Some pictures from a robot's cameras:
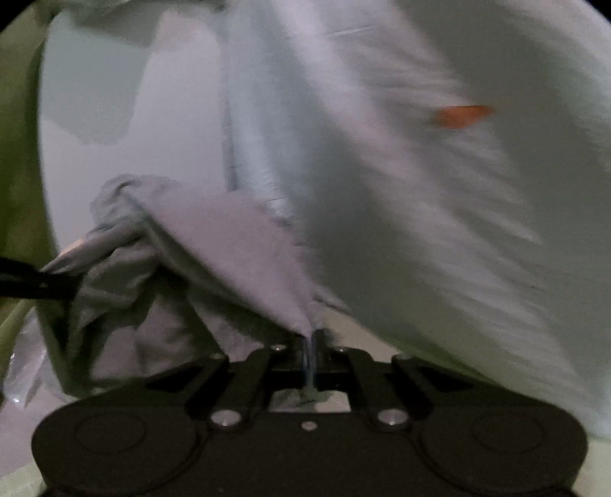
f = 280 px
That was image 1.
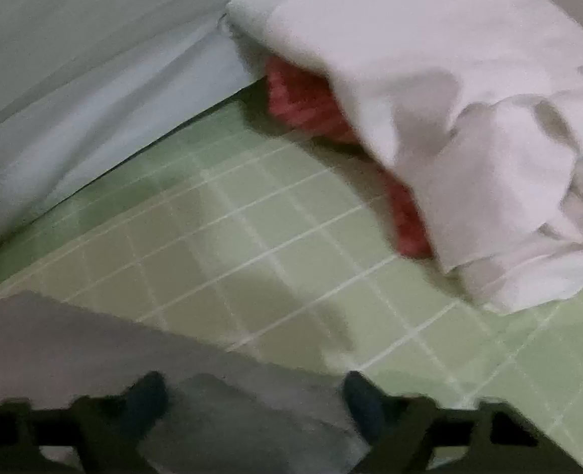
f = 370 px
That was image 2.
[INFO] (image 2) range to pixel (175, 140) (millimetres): 326
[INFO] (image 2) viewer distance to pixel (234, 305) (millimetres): 202
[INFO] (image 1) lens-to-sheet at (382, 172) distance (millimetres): 280
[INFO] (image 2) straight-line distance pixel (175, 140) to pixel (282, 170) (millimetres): 115
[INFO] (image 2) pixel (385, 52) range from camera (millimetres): 196
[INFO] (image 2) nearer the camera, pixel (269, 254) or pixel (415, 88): pixel (415, 88)
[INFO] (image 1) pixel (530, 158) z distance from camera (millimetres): 182
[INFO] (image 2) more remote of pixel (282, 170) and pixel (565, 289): pixel (282, 170)
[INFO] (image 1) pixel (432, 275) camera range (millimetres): 285
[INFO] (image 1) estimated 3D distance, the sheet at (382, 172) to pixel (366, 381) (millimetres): 250
